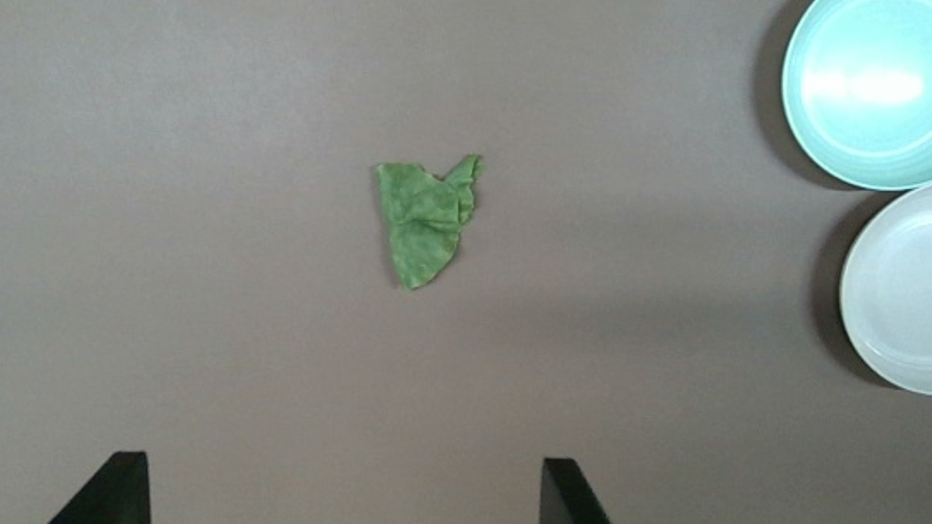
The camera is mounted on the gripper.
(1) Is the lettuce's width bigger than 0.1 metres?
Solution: no
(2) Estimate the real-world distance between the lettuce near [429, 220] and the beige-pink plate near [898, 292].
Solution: approx. 0.433 metres
